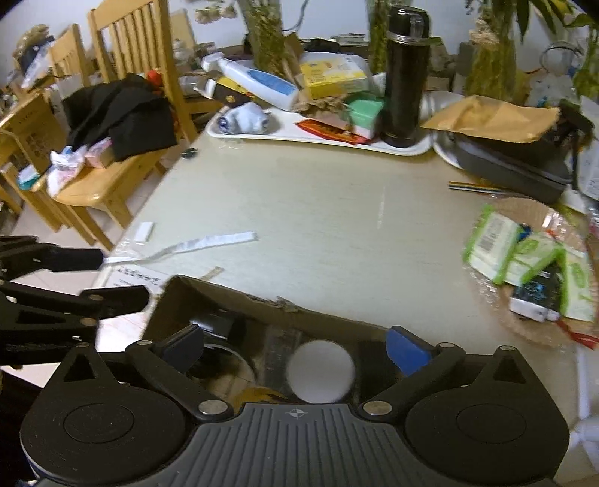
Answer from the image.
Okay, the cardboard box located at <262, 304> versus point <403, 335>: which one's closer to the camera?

point <403, 335>

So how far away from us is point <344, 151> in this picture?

approx. 44 cm

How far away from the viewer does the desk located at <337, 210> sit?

approx. 38 cm

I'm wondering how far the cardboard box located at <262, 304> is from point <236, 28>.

approx. 120 cm

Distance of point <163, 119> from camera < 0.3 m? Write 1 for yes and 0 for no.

0

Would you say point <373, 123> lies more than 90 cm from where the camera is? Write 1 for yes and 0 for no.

0

